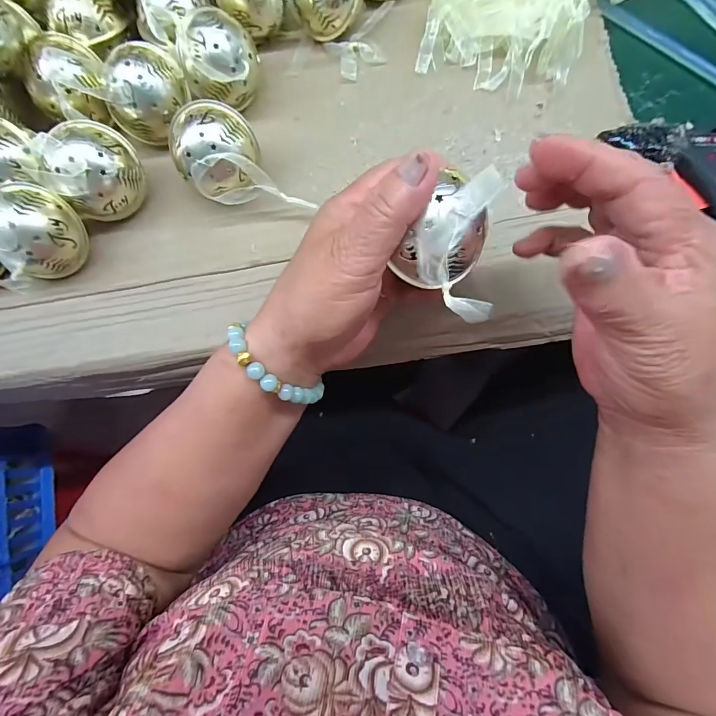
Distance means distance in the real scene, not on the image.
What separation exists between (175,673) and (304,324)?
0.154 metres

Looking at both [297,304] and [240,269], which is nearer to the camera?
[297,304]

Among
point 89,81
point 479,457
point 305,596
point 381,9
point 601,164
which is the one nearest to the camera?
point 601,164

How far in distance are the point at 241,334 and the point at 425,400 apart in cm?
72.1

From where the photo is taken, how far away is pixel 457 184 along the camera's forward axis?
17.8cm

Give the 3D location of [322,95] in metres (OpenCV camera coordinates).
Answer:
(-0.028, -0.210, 0.315)

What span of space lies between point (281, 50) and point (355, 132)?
0.100 m

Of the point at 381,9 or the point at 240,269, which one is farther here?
the point at 381,9

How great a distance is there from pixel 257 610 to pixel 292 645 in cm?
2.3

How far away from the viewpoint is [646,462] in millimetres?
197

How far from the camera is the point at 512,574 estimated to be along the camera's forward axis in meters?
0.359

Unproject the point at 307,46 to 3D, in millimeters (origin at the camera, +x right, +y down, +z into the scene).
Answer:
(-42, -257, 325)

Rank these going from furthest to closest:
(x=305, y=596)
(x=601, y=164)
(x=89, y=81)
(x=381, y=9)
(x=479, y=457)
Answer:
(x=479, y=457) → (x=381, y=9) → (x=89, y=81) → (x=305, y=596) → (x=601, y=164)

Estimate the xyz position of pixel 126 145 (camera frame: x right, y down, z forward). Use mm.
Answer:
(-163, -149, 277)

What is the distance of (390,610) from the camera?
8.03 inches

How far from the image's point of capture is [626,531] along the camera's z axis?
21.7cm

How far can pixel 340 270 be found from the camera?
0.180 m

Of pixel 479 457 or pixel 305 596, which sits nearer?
pixel 305 596

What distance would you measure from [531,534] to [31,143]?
0.526 metres

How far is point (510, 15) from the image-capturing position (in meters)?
0.297

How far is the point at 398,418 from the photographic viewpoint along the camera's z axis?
46.3 centimetres

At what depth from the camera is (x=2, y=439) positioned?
1.586 feet

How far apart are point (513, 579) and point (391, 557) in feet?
0.520
